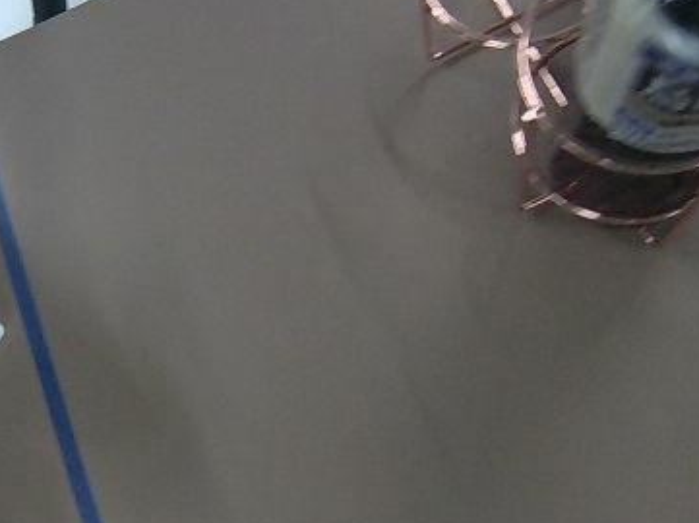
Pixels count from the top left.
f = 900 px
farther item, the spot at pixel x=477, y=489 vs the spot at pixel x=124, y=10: spot at pixel x=124, y=10
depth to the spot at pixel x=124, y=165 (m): 0.47
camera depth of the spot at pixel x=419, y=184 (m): 0.45
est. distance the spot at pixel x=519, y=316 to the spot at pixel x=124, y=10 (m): 0.27
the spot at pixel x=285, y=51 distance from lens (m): 0.47
